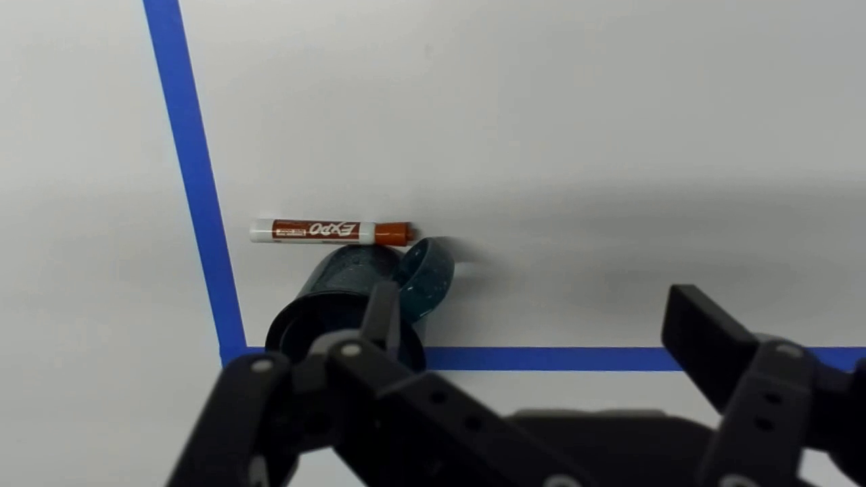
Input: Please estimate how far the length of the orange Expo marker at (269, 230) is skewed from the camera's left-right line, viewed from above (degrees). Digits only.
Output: 2
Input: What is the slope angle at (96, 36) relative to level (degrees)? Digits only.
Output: 0
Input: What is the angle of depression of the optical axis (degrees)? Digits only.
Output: 68
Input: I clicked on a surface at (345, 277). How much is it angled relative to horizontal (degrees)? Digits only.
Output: 85
